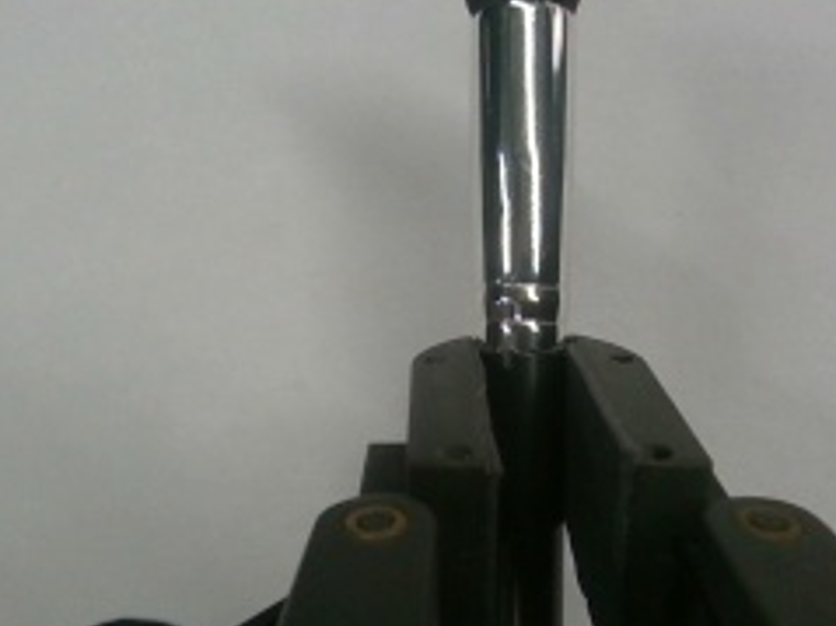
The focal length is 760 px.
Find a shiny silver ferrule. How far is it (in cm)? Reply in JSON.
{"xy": [519, 26], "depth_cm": 8.9}
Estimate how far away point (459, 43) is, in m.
0.18
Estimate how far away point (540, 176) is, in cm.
8.9
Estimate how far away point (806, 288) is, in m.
0.15
